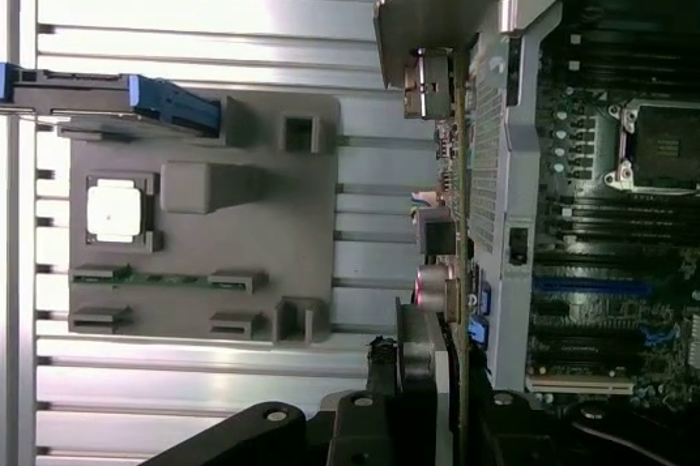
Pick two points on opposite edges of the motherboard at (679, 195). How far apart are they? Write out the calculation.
Physical span ≈ 30.6 cm
Opposite edges: (672, 409), (685, 36)
Apparent span = sqrt((685 - 672)^2 + (409 - 36)^2) = 373 px
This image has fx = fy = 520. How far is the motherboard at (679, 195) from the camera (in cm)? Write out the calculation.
Distance from the camera = focal length * physical span / apparent span = 520 * 30.6 / 373 = 42.7 cm
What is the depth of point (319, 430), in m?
0.104
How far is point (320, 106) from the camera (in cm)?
42.1
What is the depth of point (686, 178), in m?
0.414
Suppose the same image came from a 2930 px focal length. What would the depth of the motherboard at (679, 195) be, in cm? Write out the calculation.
Distance from the camera = focal length * physical span / apparent span = 2930 * 30.6 / 373 = 240.4 cm
